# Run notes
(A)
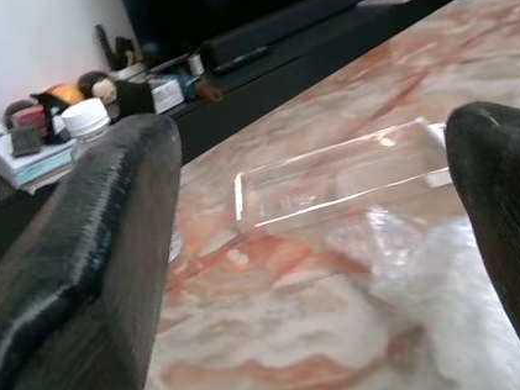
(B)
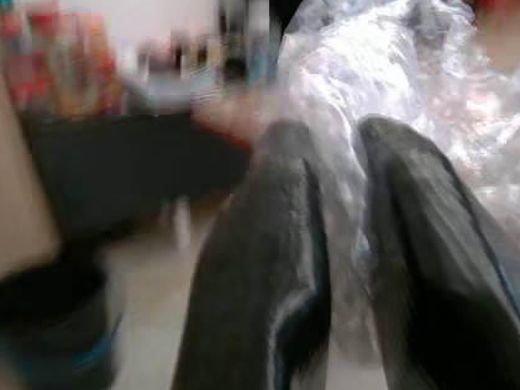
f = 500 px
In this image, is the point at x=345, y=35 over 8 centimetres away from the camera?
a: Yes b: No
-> a
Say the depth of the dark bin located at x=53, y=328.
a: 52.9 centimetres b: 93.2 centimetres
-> b
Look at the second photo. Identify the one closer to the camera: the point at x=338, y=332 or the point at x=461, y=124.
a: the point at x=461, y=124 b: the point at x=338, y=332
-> b
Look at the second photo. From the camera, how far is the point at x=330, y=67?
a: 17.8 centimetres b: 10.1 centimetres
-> b
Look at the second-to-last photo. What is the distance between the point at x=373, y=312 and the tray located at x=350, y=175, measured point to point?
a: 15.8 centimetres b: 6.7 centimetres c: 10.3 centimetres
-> a
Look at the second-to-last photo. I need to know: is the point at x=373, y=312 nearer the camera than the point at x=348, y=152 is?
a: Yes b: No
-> a
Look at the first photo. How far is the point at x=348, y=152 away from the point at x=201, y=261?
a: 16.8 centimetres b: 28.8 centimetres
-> a
